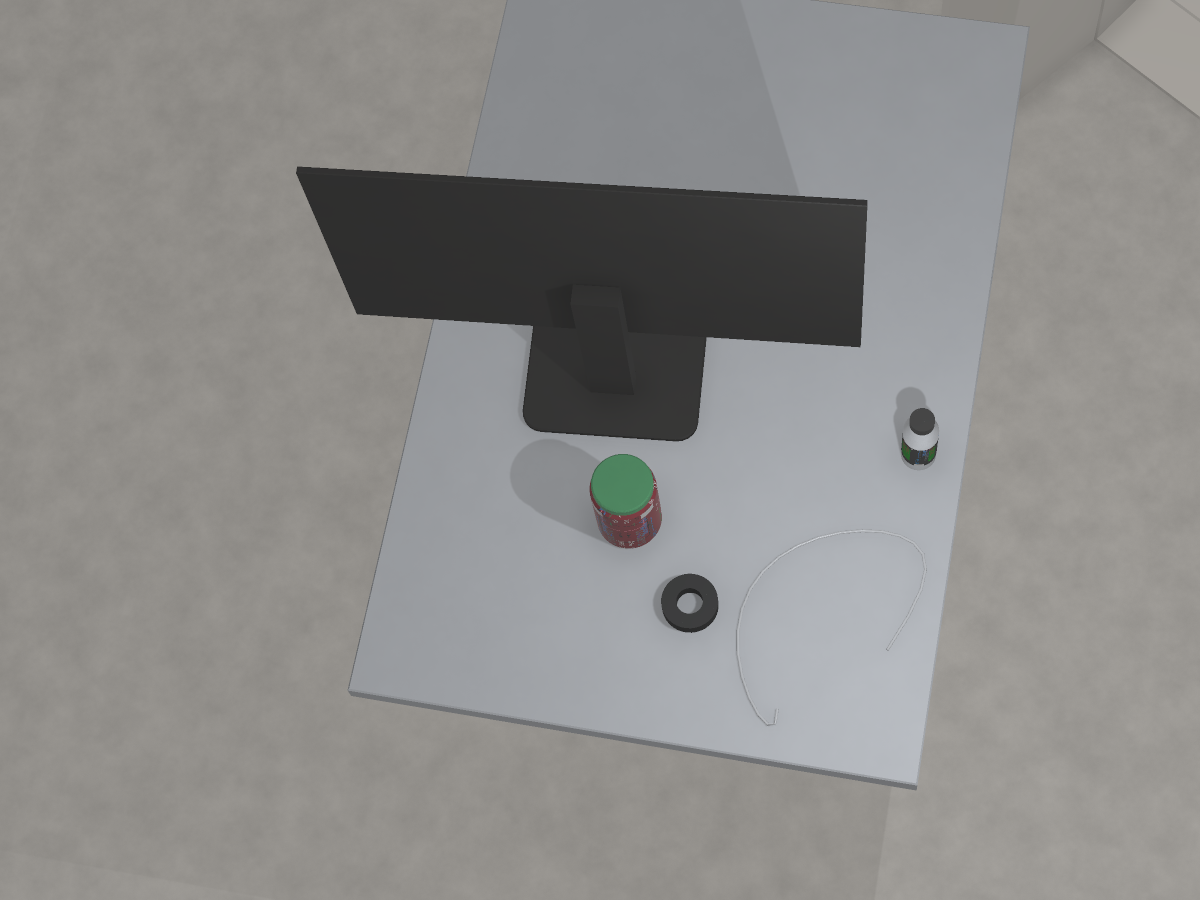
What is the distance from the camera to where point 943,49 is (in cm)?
320.2

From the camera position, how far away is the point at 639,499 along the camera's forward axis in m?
2.875

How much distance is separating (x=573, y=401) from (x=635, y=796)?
0.891 metres

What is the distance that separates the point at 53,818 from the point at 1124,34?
7.084 ft

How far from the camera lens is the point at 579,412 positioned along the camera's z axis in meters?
3.053

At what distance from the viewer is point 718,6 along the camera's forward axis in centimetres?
325.1

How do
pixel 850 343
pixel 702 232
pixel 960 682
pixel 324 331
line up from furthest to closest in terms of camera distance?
1. pixel 324 331
2. pixel 960 682
3. pixel 850 343
4. pixel 702 232

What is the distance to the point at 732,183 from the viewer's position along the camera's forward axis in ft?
10.361

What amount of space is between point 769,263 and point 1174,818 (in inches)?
54.09

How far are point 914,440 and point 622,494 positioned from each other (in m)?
0.356

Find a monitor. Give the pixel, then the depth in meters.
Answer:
(598, 279), 2.801 meters

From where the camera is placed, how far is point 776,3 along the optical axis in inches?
127.79

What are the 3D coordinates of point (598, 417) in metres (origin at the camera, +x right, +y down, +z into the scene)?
(-0.002, -0.040, 3.049)

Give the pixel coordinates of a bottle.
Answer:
(920, 440)

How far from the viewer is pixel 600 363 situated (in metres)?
2.968

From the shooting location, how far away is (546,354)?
3084 mm

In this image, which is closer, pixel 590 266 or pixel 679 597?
pixel 590 266

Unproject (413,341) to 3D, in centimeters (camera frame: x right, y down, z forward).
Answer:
(-30.6, -17.8, 402.0)

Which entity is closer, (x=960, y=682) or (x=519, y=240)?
(x=519, y=240)
